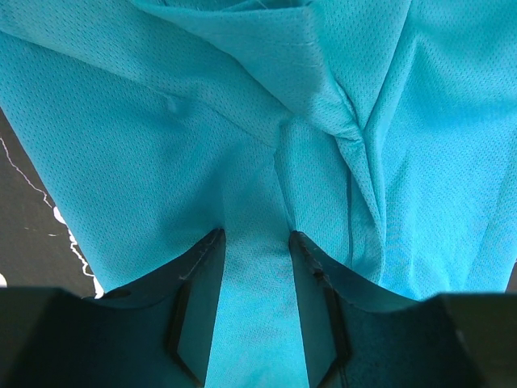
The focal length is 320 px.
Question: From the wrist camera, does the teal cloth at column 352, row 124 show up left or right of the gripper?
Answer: right

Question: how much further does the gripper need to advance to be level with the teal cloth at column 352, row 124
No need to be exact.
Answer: about 2 cm

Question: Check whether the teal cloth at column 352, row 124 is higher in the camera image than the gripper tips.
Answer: yes

